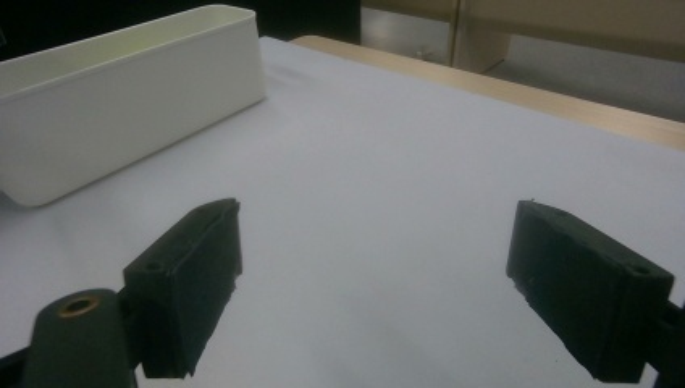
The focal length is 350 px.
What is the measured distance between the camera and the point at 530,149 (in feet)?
1.043

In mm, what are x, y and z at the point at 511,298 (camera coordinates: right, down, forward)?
(100, 62, 207)

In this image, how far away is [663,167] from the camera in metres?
0.285

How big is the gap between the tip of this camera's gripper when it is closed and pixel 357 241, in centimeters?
14.0

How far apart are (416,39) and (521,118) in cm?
237.8

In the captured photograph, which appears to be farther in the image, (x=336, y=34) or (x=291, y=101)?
(x=336, y=34)

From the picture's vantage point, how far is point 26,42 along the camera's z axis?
822mm

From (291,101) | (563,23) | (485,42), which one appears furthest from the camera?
(485,42)

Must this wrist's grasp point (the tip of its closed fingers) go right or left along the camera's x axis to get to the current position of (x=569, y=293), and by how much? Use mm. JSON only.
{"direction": "right", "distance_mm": 41}

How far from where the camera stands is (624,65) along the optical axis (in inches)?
76.96

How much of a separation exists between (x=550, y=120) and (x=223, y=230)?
14.49 inches

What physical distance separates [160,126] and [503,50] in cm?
220.3

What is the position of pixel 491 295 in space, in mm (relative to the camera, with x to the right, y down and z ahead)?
(90, 61, 209)

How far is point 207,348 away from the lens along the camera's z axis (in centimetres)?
19.7

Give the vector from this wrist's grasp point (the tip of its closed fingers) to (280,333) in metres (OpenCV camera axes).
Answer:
(-0.044, 0.074, 0.088)

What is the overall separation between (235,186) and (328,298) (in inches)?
5.66

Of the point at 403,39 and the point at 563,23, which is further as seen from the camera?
the point at 403,39

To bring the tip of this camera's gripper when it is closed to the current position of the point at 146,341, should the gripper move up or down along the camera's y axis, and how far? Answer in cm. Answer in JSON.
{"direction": "down", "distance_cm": 2.1}

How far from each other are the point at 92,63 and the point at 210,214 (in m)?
0.379

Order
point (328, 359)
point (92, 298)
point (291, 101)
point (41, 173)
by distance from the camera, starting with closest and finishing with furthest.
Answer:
point (92, 298) → point (328, 359) → point (41, 173) → point (291, 101)

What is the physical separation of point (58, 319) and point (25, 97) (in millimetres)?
296

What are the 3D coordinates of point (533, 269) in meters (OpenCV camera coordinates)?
(0.048, 0.019, 0.088)

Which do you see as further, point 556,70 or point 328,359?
point 556,70

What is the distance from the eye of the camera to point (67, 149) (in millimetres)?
295

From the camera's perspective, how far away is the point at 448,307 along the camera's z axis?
0.672ft

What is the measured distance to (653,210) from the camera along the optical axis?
25.0cm

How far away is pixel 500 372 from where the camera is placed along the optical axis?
0.576 feet
